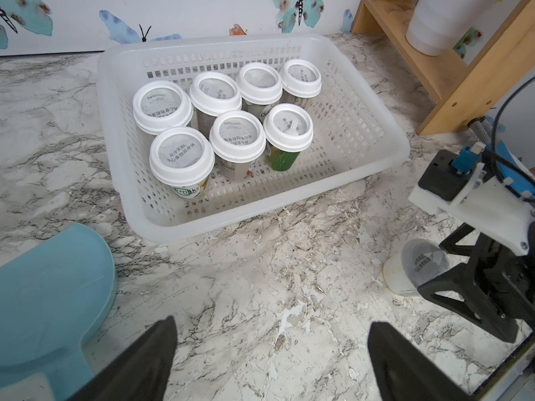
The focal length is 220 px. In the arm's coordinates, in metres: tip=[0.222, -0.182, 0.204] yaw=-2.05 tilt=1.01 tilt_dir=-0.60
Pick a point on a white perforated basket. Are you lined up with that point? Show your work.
White perforated basket: pixel (223, 215)
Where the gripper would land if lowered straight down: (240, 339)
Gap right in the image: about -0.030 m
Gap up in the image: about 0.094 m
Image right, in the arm's axes = (cos(yaw), sin(yaw)) = (cos(-2.05), sin(-2.05)) = (-0.461, -0.887)
Image up, in the arm's axes = (-sin(yaw), cos(yaw)) = (0.887, -0.461)
Move = gap right * image right + gap up * image up = -0.030 * (-0.461, -0.887) + 0.094 * (0.887, -0.461) = (0.097, -0.017) m
Goal = tip + move = (0.222, -0.182) + (0.097, -0.017) = (0.319, -0.199) m
Length of the move = sqrt(0.097^2 + (-0.017)^2) = 0.098 m
Lined up (within 0.02 m)? 0.098 >= 0.02, so no
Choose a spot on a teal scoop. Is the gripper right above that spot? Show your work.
Teal scoop: pixel (27, 288)
Where the gripper would land if lowered straight down: (240, 339)
Gap right in the image: about -0.234 m
Gap up in the image: about 0.045 m
Image right, in the arm's axes = (cos(yaw), sin(yaw)) = (cos(-2.05), sin(-2.05)) = (-0.461, -0.887)
Image up, in the arm's axes = (-sin(yaw), cos(yaw)) = (0.887, -0.461)
Move = gap right * image right + gap up * image up = -0.234 * (-0.461, -0.887) + 0.045 * (0.887, -0.461) = (0.148, 0.187) m
Goal = tip + move = (0.222, -0.182) + (0.148, 0.187) = (0.370, 0.005) m
Length of the move = sqrt(0.148^2 + 0.187^2) = 0.238 m
Lined up (within 0.02 m)? 0.238 >= 0.02, so no
